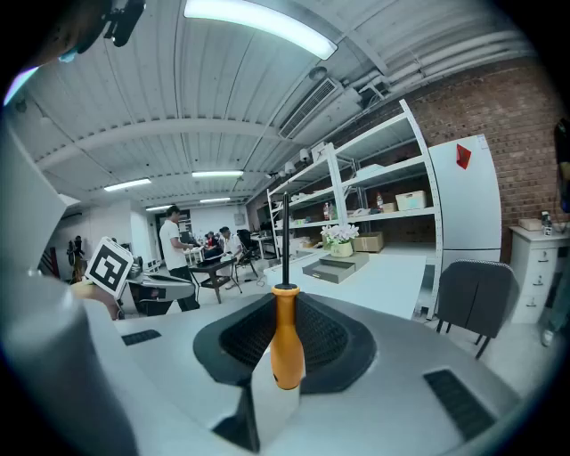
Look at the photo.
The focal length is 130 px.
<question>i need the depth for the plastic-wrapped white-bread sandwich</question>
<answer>Not in the image</answer>
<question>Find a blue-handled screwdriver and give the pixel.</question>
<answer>Not in this picture</answer>
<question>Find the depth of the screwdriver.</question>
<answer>10 cm</answer>
